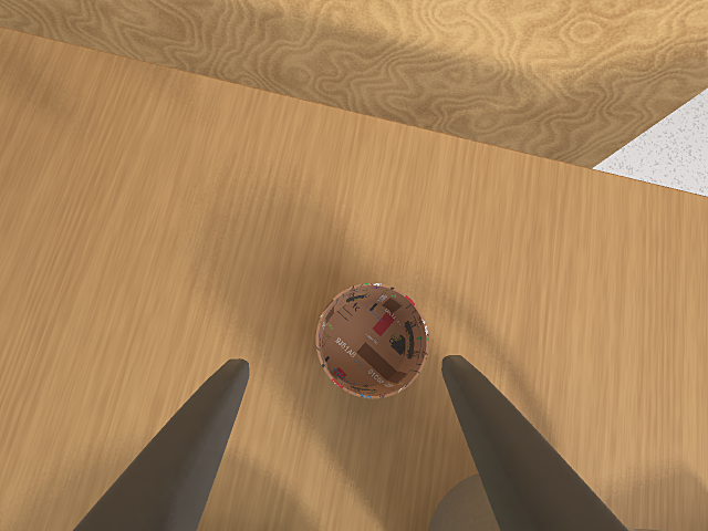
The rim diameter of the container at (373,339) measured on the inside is 52 millimeters.
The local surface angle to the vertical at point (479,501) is 0°.
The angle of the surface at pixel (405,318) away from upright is 6°.
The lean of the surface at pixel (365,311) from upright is 90°.
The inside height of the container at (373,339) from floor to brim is 31 millimeters.
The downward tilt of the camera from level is 75°.
